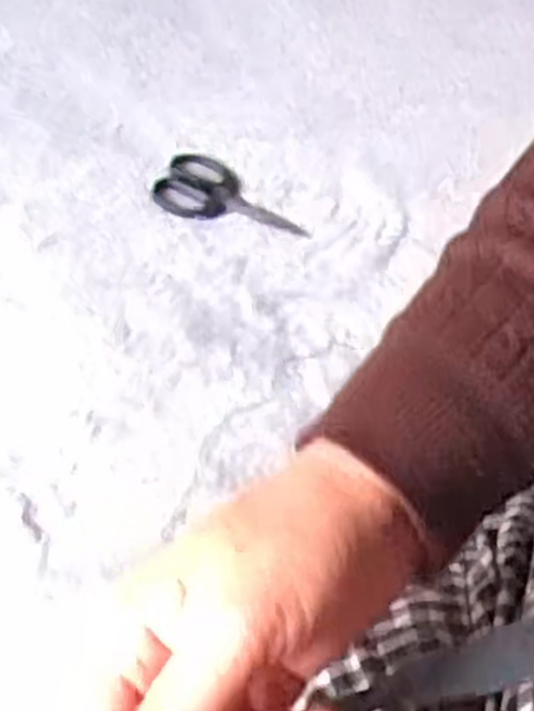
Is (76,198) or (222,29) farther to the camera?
(222,29)

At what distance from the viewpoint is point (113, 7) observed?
0.818 m

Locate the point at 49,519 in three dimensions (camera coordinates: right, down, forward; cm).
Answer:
(-12.0, 9.0, 51.9)

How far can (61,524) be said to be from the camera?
519mm

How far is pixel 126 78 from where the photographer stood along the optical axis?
2.527ft

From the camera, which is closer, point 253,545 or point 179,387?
point 253,545

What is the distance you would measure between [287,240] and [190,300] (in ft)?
0.305

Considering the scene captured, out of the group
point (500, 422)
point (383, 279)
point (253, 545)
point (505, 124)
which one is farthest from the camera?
point (505, 124)

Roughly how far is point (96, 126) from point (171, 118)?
6.2 centimetres

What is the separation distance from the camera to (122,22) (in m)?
0.808

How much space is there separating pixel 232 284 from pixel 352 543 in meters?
0.398

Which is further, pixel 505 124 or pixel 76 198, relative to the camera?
pixel 505 124

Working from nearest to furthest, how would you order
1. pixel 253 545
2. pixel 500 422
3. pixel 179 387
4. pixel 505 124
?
pixel 253 545 → pixel 500 422 → pixel 179 387 → pixel 505 124

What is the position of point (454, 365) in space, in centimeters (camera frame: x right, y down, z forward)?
(5.8, 0.3, 29.9)

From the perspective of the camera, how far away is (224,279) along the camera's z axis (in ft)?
2.152

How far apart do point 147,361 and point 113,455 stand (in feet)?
0.245

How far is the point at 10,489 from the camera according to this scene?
20.61 inches

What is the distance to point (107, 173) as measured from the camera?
70.2 centimetres

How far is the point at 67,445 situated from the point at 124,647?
123 millimetres

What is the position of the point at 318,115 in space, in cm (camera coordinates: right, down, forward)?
(4.0, -19.1, 75.9)

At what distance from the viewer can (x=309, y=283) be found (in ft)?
2.173

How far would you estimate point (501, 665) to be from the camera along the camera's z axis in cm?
30.8

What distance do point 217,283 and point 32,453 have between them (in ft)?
0.605
